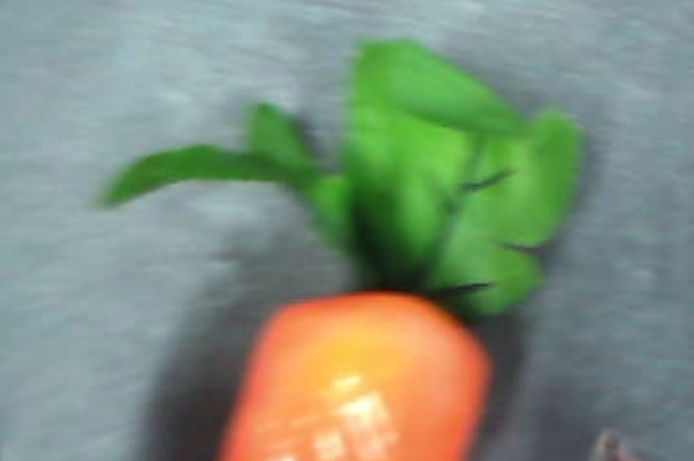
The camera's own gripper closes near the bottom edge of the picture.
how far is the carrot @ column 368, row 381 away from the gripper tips roughly 1.6 centimetres
